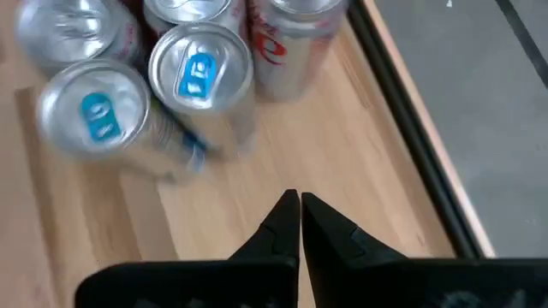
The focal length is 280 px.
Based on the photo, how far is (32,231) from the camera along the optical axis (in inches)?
11.24

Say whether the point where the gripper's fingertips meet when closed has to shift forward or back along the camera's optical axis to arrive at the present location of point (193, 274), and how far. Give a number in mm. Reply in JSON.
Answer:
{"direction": "back", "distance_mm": 75}

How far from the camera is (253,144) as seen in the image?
0.275 meters

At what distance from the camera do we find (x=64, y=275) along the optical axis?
0.279 m

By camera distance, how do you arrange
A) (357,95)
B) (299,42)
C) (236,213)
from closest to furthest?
(299,42)
(236,213)
(357,95)

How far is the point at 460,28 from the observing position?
135.0 cm

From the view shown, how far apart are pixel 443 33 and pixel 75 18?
1.579m

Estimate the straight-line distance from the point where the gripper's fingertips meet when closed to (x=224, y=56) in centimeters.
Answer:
8.8

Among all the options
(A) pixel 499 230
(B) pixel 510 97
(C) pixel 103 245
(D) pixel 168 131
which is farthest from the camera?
(B) pixel 510 97

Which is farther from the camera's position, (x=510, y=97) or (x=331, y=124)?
(x=510, y=97)

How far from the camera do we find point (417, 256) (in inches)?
11.84

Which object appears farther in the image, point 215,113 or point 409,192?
point 409,192

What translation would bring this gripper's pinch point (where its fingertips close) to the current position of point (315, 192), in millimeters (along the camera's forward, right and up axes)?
(158, 24, -18)

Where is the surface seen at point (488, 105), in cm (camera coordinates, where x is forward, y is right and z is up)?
(127.3, 96.9, 22.4)

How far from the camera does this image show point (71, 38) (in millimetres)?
154

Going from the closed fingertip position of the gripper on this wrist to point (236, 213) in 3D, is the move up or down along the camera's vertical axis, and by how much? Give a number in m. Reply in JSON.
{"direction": "down", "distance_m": 0.037}

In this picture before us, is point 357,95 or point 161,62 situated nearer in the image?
point 161,62

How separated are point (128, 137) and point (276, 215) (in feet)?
0.311

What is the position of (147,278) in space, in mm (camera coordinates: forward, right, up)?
(35, -17, -16)

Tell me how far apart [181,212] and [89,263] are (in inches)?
4.91

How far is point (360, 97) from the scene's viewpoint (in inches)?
13.18

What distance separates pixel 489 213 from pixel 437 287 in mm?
1448

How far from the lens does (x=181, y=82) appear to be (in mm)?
142

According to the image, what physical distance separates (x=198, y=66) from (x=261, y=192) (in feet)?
0.484

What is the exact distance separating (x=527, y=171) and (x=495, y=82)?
0.431 metres

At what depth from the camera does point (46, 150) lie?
303mm

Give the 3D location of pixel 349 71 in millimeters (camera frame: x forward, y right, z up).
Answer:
(341, 87, 101)
